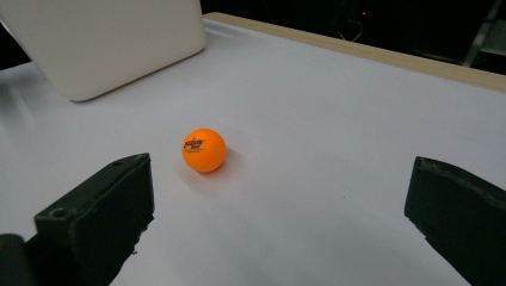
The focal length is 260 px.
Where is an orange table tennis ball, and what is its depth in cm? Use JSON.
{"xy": [204, 147], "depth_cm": 22.0}
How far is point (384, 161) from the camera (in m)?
0.24
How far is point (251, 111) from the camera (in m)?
0.31
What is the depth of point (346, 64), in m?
0.38
